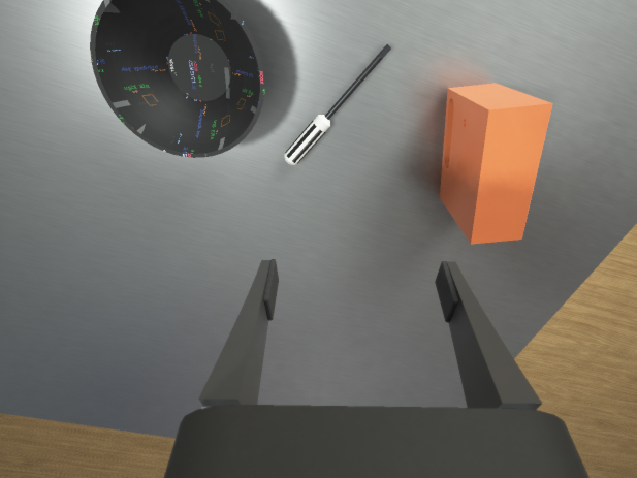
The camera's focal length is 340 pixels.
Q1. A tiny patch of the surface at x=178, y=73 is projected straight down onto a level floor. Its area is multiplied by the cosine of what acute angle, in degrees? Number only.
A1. 0

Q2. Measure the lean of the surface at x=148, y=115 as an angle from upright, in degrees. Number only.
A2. 32

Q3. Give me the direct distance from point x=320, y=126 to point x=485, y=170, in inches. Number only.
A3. 5.4

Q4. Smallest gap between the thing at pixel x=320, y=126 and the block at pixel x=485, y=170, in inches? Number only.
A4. 2.4

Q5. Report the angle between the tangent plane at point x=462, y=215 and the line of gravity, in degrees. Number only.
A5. 0

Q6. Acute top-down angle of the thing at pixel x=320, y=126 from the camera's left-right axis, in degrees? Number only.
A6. 49

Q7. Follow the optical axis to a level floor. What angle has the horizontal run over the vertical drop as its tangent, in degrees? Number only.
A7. 33

